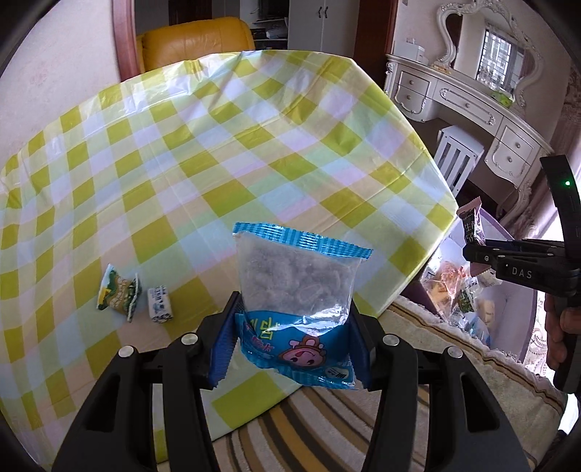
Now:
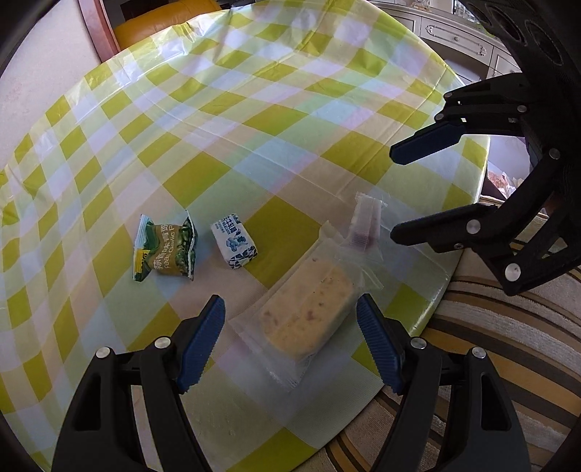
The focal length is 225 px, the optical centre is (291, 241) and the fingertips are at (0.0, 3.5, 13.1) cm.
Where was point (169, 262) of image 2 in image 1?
[118, 306]
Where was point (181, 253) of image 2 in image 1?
[125, 304]
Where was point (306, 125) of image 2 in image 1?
[248, 210]
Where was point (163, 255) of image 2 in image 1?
[116, 300]
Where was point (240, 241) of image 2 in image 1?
[161, 307]
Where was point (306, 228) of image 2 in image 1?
[208, 309]
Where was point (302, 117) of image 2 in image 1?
[249, 200]
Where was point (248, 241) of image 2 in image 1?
[166, 309]
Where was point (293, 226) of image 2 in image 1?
[200, 305]
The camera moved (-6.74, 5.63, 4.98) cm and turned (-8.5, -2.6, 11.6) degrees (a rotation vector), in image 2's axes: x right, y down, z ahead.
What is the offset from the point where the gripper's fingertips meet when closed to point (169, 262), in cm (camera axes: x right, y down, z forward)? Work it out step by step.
Match in image 1: (118, 306)
Lens distortion: too large to triangulate
Depth by eye ≈ 13.0 cm
Right of the camera ≈ -7.9 cm
Down from the camera ≈ 1.3 cm
From the fingertips = (right, down, depth) - fingertips = (-7.9, 1.3, 13.0) - (0.0, 3.5, 13.1) = (-7.9, -2.2, -0.1) cm
Between the fingers? no
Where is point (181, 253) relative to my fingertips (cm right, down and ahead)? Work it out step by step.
Match in image 1: (125, 304)
Lens distortion: too large to triangulate
Depth by eye ≈ 13.1 cm
Right of the camera ≈ -7.1 cm
Down from the camera ≈ 0.8 cm
From the fingertips = (right, down, depth) - fingertips = (-7.1, 0.8, 13.1) - (0.0, 3.5, 13.1) = (-7.1, -2.7, 0.0) cm
Between the fingers? no
